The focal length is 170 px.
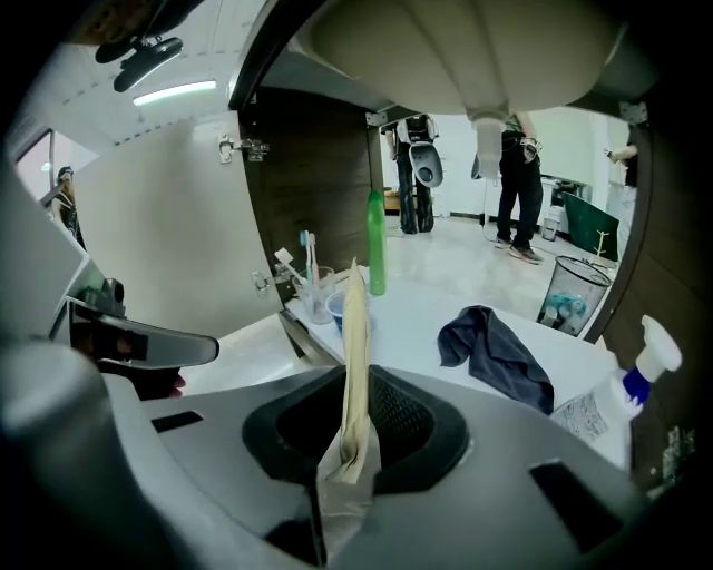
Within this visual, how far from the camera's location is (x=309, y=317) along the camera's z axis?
1.154 feet

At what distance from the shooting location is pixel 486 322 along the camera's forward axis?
23.9 centimetres

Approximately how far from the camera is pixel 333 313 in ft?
0.81

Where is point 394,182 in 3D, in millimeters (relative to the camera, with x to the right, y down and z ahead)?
(929, -2548, 3726)

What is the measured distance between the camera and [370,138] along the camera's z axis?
0.45m

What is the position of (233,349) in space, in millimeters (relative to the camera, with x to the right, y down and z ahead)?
(-491, 252, 563)

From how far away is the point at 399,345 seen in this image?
27.2 centimetres

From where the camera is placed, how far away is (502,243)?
1255 mm

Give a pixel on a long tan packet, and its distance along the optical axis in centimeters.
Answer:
(354, 324), 12.4 centimeters

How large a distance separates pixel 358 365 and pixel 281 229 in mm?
362

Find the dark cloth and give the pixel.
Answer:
(496, 352)

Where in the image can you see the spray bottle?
(624, 390)

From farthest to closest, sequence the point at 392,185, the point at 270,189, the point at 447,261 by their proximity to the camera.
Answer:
the point at 392,185 → the point at 447,261 → the point at 270,189

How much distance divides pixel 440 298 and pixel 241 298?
17.41 inches

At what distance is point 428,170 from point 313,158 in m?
1.54

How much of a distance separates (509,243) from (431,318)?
63.91 inches

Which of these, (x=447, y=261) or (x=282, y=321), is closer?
(x=282, y=321)

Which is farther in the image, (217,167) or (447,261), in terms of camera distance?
(447,261)

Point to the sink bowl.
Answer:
(468, 46)

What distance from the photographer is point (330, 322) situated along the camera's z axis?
1.112 feet

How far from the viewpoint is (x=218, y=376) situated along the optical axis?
45.2 centimetres

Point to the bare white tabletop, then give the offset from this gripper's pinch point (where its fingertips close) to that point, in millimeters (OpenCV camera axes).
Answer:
[428,300], offset (169, -20, 261)
